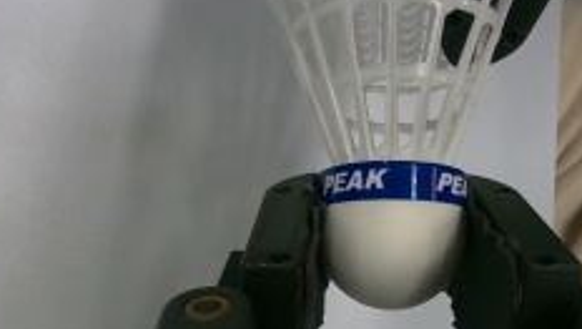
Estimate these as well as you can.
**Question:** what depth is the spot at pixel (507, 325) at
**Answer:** Roughly 7.5 centimeters

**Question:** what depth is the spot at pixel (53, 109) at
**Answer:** Roughly 19.9 centimeters

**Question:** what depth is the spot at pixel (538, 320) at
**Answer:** Roughly 7.3 centimeters

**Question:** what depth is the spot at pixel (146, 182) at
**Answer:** Roughly 19.5 centimeters

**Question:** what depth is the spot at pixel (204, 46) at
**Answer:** Roughly 20.8 centimeters

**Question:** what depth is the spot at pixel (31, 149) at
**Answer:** Roughly 19.5 centimeters

